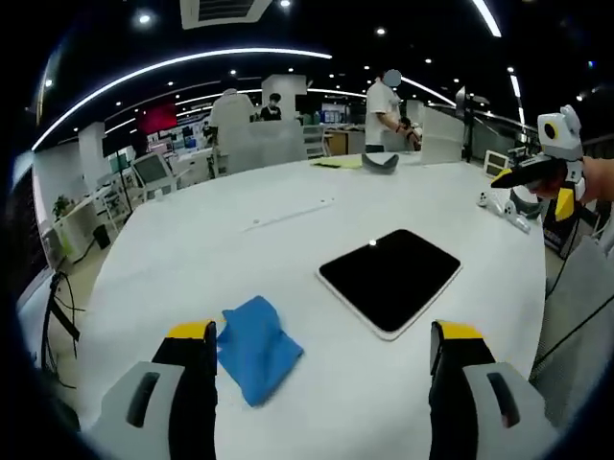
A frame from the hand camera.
Determine whether pixel (289, 90) is located at a distance greater than 300cm from the camera. Return a boolean.
=> true
If you stretched a string from pixel (211, 91) straight to pixel (266, 91), how long would it be in cm?
=> The Euclidean distance from pixel (211, 91) to pixel (266, 91) measures 185cm.
What's the distance to pixel (266, 91) from the camera position in cm?
=> The distance between the lens and pixel (266, 91) is 495cm.
In this image, which is closer: pixel (284, 268) or pixel (211, 91)?
=> Between pixel (284, 268) and pixel (211, 91), the lens is nearest to pixel (284, 268).
